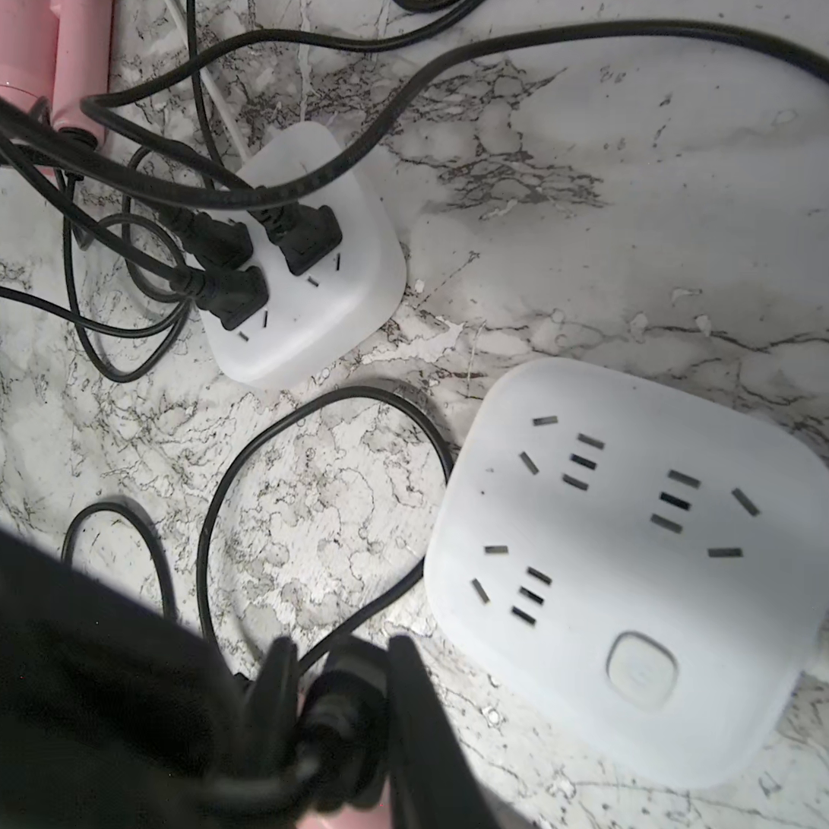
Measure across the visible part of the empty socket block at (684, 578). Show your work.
Real span ≈ 9.7 cm
Edge pixels: (617, 764), (745, 415)
Span in the image = √((745 - 617)² + (764 - 415)²) = 372 px
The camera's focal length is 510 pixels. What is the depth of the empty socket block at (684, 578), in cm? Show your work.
Distance from the camera = focal length · real span / span in the image = 510 · 9.7 / 372 = 13.3 cm
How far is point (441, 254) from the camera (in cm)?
22.3
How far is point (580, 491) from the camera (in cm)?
15.7
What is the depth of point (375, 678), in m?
0.103
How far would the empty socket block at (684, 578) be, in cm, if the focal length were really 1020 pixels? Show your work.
Distance from the camera = focal length · real span / span in the image = 1020 · 9.7 / 372 = 26.6 cm
